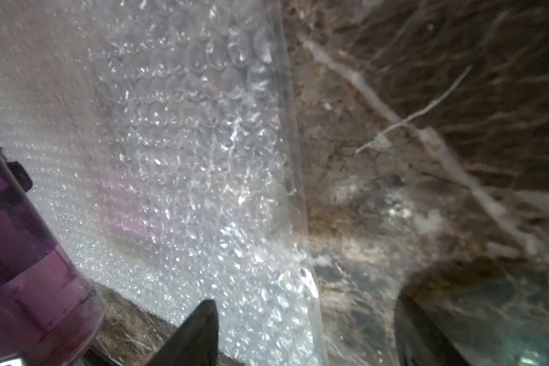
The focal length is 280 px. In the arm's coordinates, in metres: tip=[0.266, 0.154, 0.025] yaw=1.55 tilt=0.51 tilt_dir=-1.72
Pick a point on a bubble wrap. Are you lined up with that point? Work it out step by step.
Bubble wrap: at (109, 18)
Where the gripper would land: (327, 278)
Error right in the image ≈ -0.104 m
Error up in the image ≈ 0.088 m
Image right, in the arm's axes = (cos(yaw), sin(yaw)) = (cos(1.55), sin(1.55)) = (0.021, 1.000)
Image up, in the arm's axes = (-sin(yaw), cos(yaw)) = (-1.000, 0.021)
Move = error right × image right + error up × image up = -0.104 × (0.021, 1.000) + 0.088 × (-1.000, 0.021) = (-0.090, -0.102) m
Goal = tip + move = (0.266, 0.154) + (-0.090, -0.102) = (0.176, 0.052) m
Distance to move = √((-0.090)² + (-0.102)²) = 0.136 m
Lined up (within 0.02 m)? 0.136 ≥ 0.02, so no
